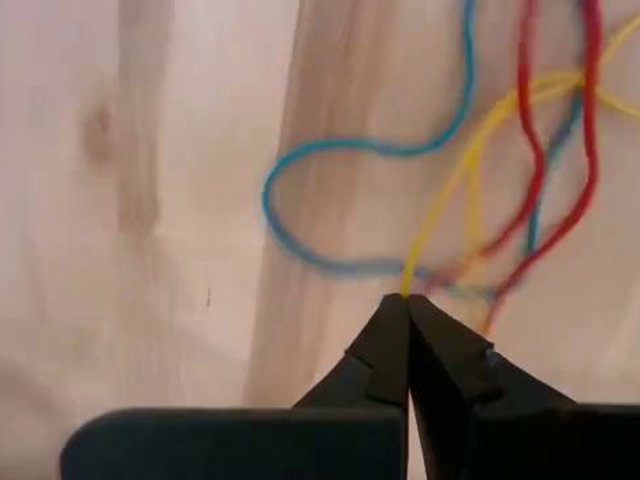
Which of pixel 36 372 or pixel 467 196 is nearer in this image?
pixel 467 196

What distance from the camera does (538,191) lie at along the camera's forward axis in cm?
14.3

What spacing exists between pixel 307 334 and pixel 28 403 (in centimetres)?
11.3

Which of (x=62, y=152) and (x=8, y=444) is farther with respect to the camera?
(x=8, y=444)

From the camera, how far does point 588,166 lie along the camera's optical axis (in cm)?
14.0

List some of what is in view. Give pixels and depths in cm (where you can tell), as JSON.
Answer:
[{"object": "thin yellow rubber band", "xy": [472, 200]}, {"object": "wooden bench", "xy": [131, 200], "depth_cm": 14.6}]

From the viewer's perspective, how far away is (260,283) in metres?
0.158

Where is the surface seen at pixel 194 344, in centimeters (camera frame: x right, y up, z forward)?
(-4.7, -4.0, 16.8)

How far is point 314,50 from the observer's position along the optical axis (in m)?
0.128

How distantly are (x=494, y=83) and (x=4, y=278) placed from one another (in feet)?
0.575

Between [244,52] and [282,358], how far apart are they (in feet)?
0.359

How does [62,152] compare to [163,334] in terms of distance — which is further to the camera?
[163,334]

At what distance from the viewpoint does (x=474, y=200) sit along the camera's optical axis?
0.476ft

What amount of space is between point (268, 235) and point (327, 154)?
0.035 metres

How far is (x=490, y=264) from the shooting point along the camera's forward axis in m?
0.155

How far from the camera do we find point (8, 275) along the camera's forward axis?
0.157 m

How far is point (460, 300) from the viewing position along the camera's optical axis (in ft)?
0.527

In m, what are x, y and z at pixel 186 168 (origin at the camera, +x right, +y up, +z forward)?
(-0.042, 0.023, 0.142)
